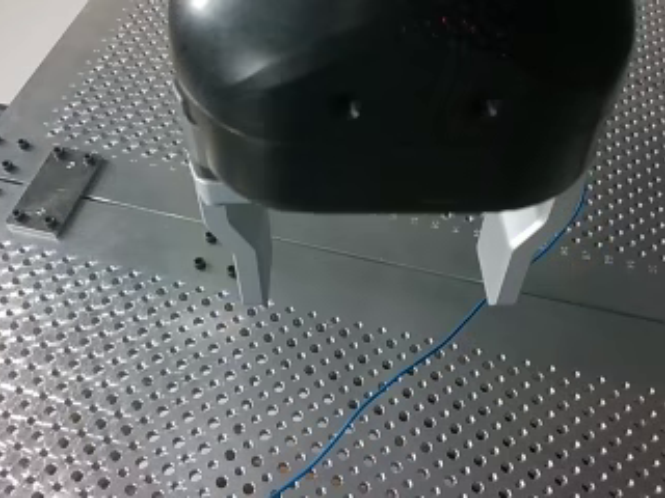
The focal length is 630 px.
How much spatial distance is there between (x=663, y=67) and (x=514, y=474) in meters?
0.540

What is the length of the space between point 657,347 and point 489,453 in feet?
0.594

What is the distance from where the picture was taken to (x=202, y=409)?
48.2 cm

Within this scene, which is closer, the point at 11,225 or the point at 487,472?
the point at 487,472

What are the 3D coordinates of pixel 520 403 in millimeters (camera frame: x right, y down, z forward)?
(148, 122, 495)

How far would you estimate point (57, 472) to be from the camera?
0.446 meters

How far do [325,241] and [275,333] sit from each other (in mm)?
104

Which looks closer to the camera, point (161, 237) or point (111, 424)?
point (111, 424)

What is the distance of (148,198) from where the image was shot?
596mm

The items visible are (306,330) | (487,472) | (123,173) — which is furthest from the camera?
(123,173)

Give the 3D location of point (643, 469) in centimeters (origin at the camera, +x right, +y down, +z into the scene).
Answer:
(23.2, 16.6, 47.0)

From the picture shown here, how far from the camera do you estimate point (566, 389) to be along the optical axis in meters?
0.505

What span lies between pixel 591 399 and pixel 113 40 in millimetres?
619

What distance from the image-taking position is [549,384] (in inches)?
19.93

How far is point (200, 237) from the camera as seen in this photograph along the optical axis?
1.878ft

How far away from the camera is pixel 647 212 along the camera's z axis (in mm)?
619

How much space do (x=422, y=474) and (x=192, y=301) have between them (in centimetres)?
23.3

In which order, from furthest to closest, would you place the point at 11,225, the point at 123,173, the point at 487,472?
1. the point at 123,173
2. the point at 11,225
3. the point at 487,472

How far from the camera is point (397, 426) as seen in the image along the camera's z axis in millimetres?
479

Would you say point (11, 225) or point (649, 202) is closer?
point (11, 225)

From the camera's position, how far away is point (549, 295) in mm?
557

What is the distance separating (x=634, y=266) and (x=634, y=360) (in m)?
0.098

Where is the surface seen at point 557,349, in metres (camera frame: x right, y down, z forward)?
(0.188, 0.084, 0.526)
